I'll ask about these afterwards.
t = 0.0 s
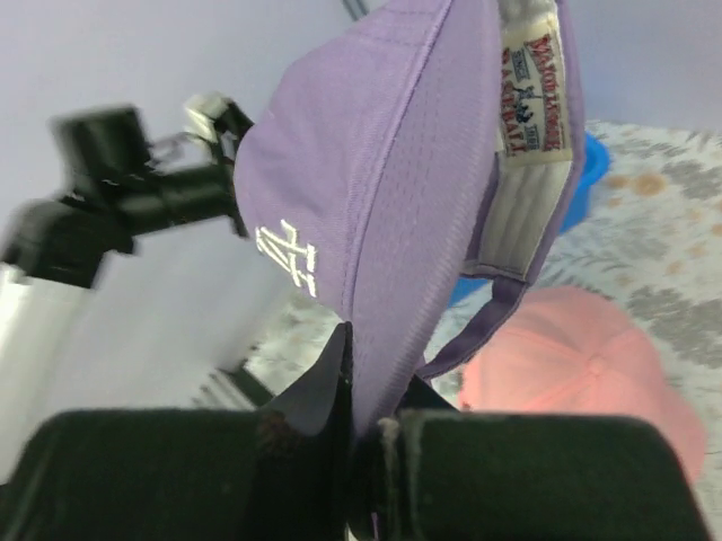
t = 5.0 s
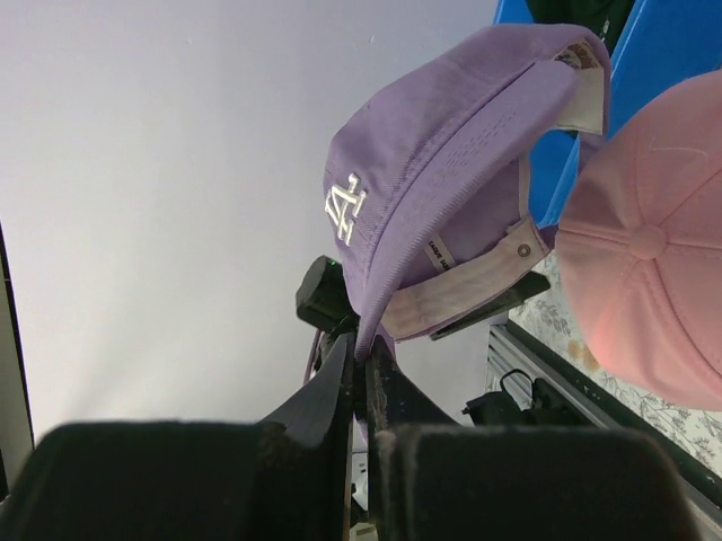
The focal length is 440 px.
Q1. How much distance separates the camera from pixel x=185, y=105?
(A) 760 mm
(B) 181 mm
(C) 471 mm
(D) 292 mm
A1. (A)

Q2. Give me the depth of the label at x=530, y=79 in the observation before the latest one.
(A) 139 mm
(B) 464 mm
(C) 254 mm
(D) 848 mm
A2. (A)

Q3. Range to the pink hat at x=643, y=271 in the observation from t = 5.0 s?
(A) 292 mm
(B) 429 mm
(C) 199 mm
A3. (C)

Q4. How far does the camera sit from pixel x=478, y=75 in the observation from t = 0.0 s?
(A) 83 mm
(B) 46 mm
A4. (A)

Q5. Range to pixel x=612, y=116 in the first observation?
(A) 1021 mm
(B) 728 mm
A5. (B)

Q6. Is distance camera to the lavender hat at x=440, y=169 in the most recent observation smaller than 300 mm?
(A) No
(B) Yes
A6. (B)

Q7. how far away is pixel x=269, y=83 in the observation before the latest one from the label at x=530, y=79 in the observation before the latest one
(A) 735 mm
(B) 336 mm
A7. (A)

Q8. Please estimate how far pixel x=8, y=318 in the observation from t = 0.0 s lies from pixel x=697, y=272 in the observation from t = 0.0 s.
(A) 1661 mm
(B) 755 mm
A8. (B)

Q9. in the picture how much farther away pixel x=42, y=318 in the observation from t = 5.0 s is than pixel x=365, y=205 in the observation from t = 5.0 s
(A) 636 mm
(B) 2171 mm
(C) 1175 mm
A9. (A)

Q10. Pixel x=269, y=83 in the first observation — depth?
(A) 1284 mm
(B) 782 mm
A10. (B)

